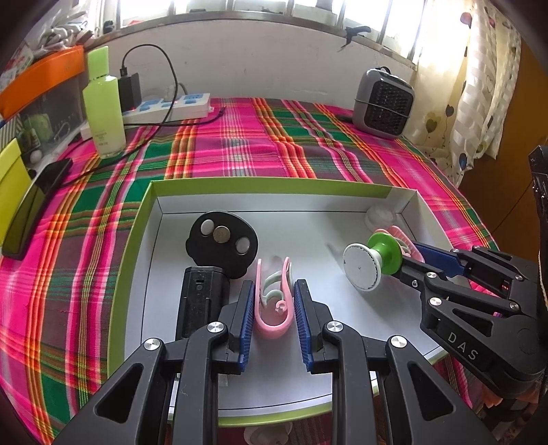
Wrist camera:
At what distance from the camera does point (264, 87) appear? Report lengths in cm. That's 43.8cm.
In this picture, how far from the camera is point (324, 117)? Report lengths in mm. 360mm or so.
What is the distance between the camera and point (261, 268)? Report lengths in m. Maybe 0.135m.
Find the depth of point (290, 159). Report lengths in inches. Around 9.2in.
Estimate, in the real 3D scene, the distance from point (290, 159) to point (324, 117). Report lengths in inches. 8.0in
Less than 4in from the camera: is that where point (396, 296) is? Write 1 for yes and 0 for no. 0
